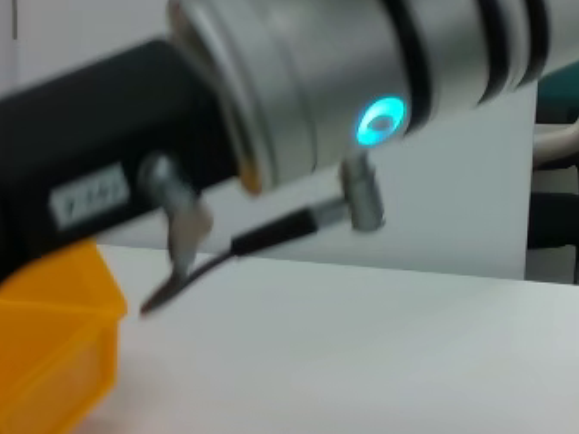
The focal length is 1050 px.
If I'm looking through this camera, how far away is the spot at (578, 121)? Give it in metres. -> Approximately 1.626 metres
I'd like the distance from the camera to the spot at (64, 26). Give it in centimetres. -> Approximately 79.9 centimetres
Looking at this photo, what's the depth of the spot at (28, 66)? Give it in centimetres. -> Approximately 81.3 centimetres
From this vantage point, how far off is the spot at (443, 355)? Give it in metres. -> Approximately 0.601 metres
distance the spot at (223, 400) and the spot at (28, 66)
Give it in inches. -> Approximately 15.4 inches
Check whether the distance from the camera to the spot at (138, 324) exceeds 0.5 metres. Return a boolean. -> True
